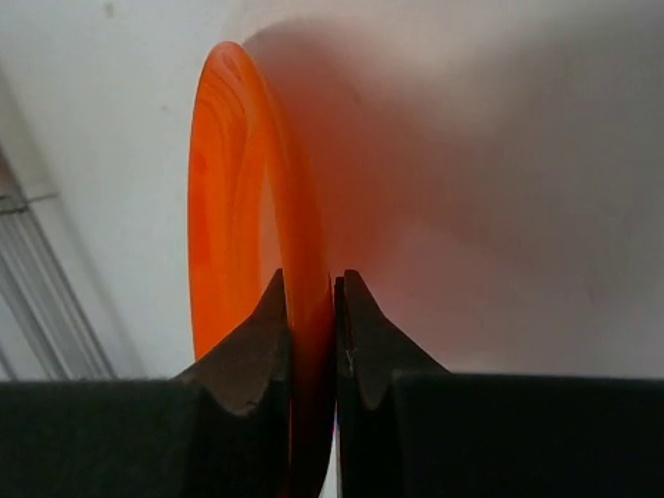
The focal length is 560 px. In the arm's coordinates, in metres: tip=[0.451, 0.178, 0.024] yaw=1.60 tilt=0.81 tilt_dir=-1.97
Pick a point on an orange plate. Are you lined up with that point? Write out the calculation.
Orange plate: at (247, 159)
Going straight down, the gripper lands at: (388, 231)
Gap right in the image ≈ -0.047 m
Gap up in the image ≈ 0.012 m
Image right, in the arm's axes = (cos(yaw), sin(yaw)) = (cos(1.60), sin(1.60)) = (-0.029, 1.000)
Image up, in the arm's axes = (-sin(yaw), cos(yaw)) = (-1.000, -0.029)
Move = gap right * image right + gap up * image up = -0.047 * (-0.029, 1.000) + 0.012 * (-1.000, -0.029) = (-0.011, -0.047) m
Goal = tip + move = (0.451, 0.178) + (-0.011, -0.047) = (0.440, 0.131) m
Length of the move = sqrt((-0.011)^2 + (-0.047)^2) = 0.048 m
Lined up (within 0.02 m)? 0.048 >= 0.02, so no
